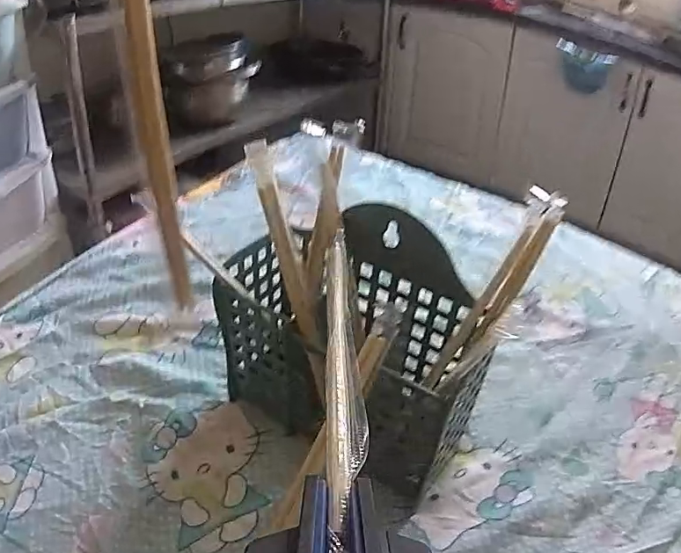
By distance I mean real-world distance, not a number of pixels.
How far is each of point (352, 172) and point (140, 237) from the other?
30.3 centimetres

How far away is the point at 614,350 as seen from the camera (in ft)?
1.533

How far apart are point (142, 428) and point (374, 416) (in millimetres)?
181

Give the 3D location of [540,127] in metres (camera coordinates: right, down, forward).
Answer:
(0.639, -0.498, 1.623)

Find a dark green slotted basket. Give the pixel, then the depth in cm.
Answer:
(433,303), 34.2 cm

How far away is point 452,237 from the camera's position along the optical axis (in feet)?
2.010

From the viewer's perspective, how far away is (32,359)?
1.416 ft

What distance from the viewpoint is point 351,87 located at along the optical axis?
166.9 centimetres

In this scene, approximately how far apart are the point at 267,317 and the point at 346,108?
1648 mm

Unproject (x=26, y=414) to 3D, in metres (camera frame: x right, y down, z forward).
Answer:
(-0.259, 0.105, 0.379)

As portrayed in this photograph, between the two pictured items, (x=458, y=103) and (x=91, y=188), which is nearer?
(x=91, y=188)

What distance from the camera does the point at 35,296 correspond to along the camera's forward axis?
50.4 centimetres

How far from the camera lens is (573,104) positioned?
1517mm

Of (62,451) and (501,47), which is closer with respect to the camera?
(62,451)

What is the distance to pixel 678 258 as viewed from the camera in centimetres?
153.6

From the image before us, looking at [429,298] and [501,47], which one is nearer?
[429,298]

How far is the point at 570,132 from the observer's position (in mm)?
1568

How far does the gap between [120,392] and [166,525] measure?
0.430 feet

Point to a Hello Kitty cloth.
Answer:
(6,487)
